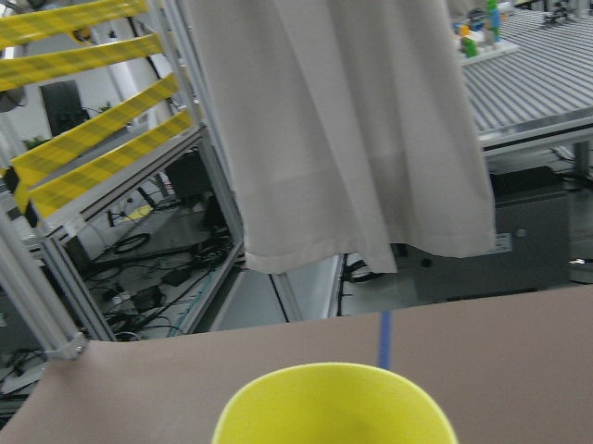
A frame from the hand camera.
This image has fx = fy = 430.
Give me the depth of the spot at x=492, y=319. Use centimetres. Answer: 37.7 centimetres
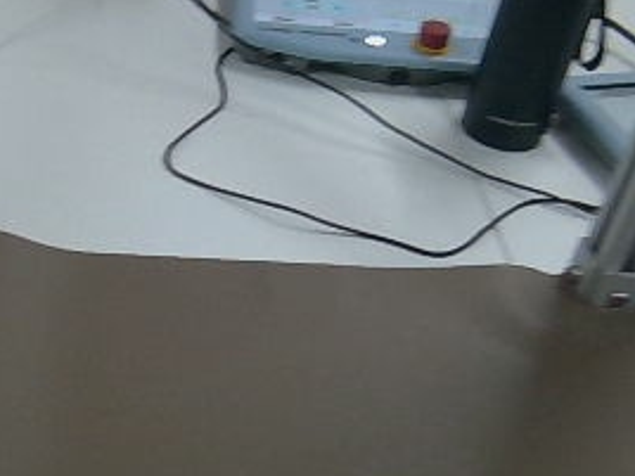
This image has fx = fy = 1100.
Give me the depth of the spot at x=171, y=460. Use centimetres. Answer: 47.3 centimetres
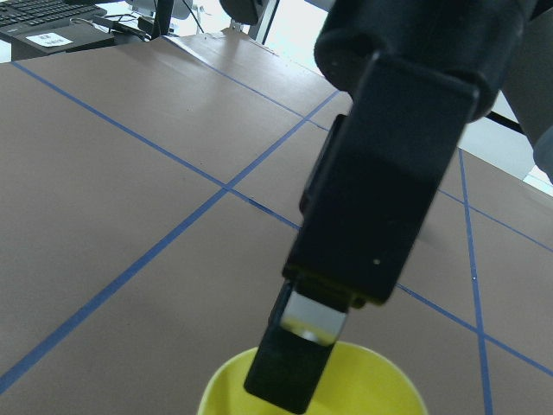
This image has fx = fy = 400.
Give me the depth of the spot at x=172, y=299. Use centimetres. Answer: 39.4 centimetres
